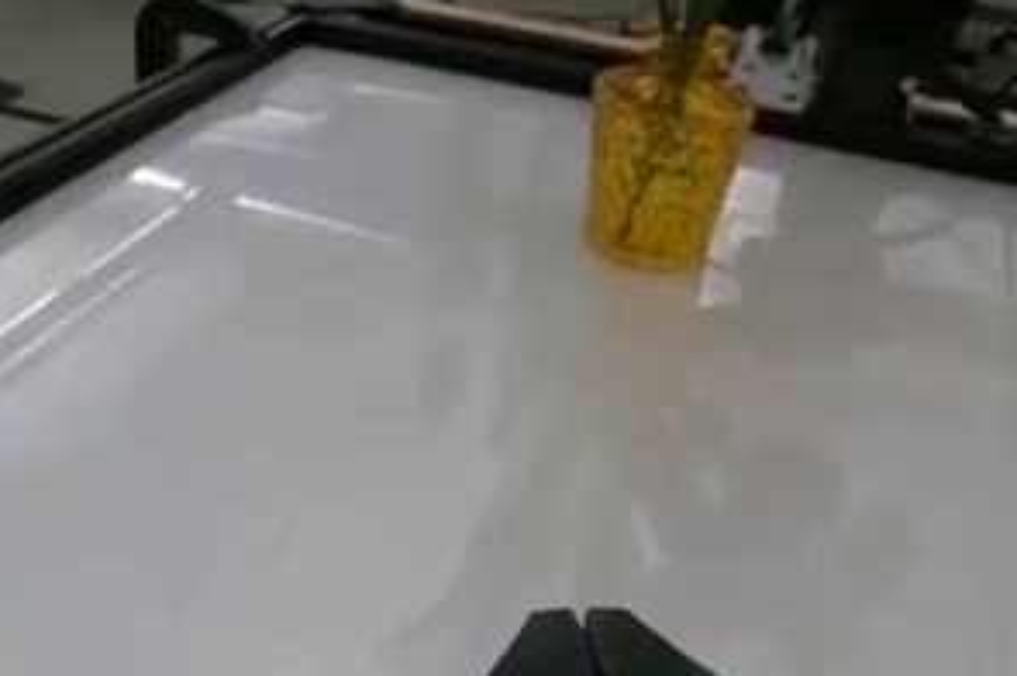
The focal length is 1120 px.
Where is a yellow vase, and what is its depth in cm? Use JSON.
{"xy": [667, 146], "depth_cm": 48.6}
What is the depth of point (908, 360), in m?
0.476
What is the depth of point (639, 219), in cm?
50.9
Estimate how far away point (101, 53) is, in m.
3.410
